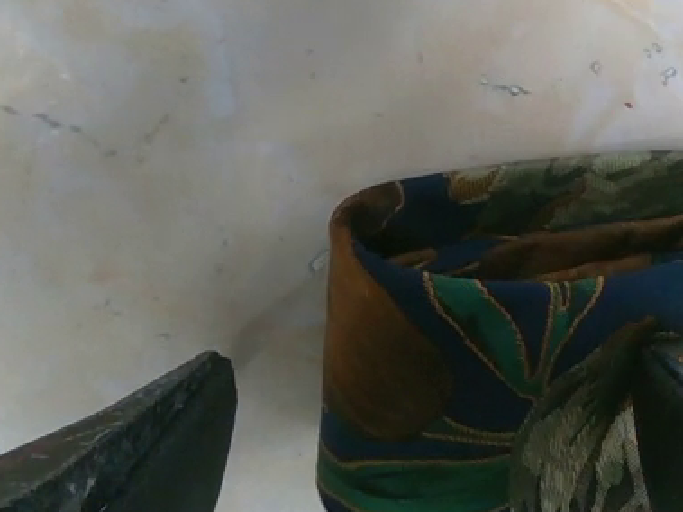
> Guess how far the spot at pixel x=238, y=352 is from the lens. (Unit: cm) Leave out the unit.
15.8
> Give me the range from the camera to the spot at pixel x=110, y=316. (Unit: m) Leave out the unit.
0.150
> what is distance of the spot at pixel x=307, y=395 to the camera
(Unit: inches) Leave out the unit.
6.5
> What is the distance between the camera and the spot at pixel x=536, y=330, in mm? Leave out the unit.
121
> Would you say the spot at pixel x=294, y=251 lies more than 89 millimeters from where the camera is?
Yes.
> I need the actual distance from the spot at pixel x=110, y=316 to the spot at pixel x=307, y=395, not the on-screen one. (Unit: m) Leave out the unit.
0.042
